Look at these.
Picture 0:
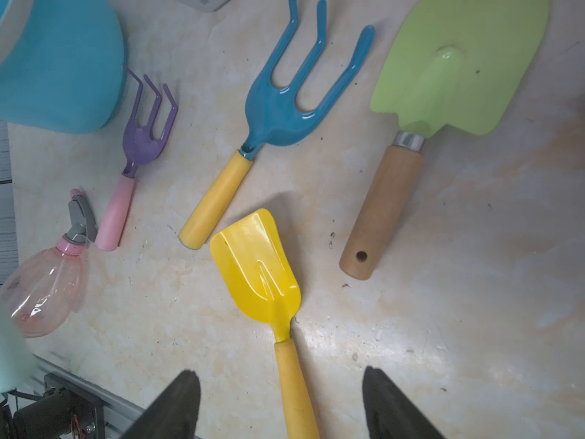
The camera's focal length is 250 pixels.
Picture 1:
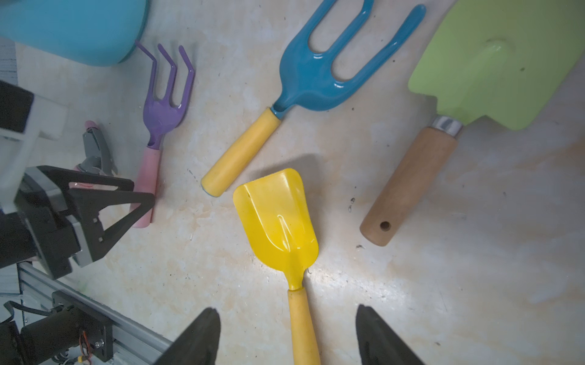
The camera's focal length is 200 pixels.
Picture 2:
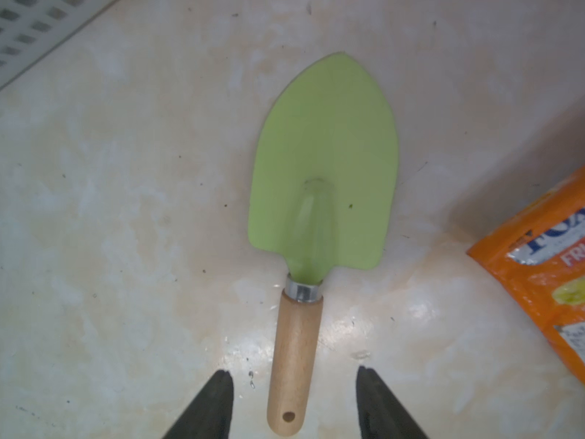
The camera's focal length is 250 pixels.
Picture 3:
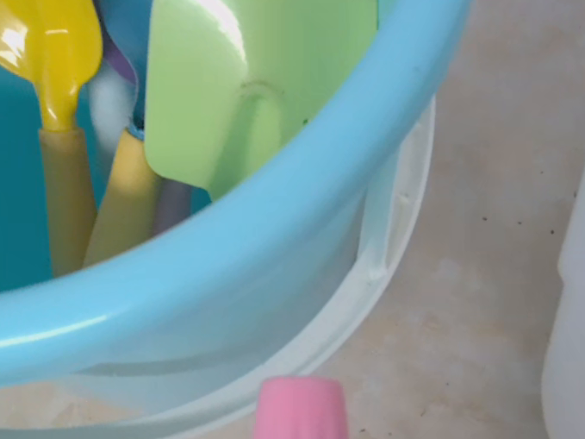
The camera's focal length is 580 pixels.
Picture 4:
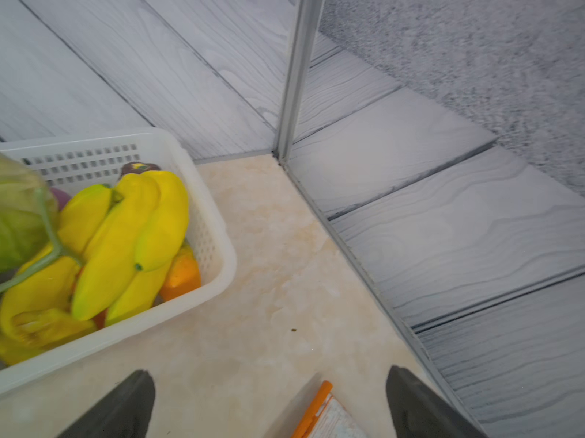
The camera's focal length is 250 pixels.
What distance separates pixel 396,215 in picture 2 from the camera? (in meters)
0.132 m.

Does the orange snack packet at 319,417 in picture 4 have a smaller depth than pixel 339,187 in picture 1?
No.

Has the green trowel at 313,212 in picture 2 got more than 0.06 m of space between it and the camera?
Yes.

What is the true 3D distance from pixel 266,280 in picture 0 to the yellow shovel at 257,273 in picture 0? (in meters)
0.009 m.

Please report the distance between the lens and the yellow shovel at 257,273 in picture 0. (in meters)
0.204 m.

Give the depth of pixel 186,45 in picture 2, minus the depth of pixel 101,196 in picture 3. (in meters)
-0.046 m.

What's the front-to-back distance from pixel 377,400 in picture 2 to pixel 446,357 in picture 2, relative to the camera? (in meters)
0.065 m.

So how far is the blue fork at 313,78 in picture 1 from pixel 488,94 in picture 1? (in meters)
0.114 m.

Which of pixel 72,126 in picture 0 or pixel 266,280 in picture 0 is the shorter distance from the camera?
Pixel 266,280 in picture 0.

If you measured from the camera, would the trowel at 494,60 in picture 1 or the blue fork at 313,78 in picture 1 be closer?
The trowel.

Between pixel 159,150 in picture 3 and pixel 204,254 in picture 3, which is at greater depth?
Pixel 159,150 in picture 3.

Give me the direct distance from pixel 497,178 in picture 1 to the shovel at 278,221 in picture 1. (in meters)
0.158 m.

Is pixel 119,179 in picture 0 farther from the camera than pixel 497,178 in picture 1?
Yes.

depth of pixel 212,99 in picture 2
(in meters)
0.137 m.

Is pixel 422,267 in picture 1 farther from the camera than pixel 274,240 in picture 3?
Yes.

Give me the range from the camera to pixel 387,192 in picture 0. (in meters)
0.149 m.

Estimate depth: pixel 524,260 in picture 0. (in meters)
0.139 m.

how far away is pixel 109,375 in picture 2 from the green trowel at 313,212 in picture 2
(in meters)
0.183 m.

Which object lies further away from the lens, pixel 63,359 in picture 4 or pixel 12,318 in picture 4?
Pixel 12,318 in picture 4.

